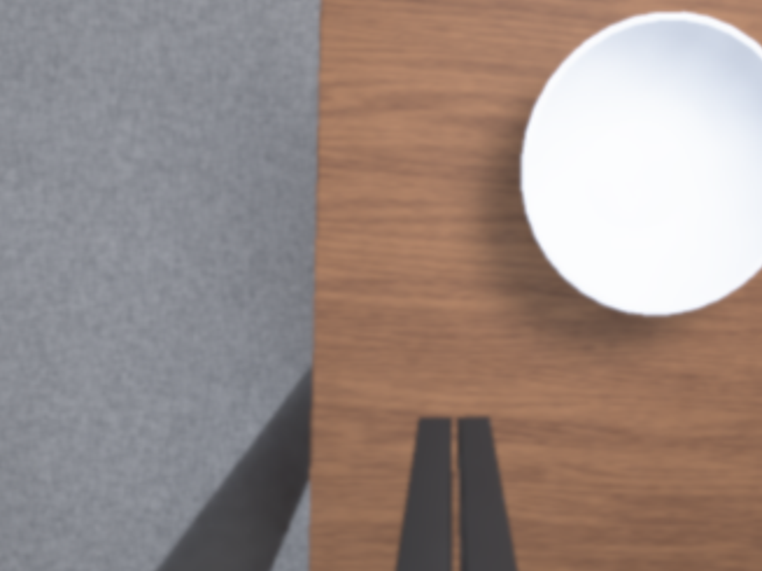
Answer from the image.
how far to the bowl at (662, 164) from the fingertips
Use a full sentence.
The separation between the fingertips and the bowl measures 14.3 inches.
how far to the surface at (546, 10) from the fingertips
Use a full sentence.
The separation between the fingertips and the surface at (546, 10) measures 14.7 inches.
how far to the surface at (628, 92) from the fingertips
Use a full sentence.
The separation between the fingertips and the surface at (628, 92) measures 14.1 inches.
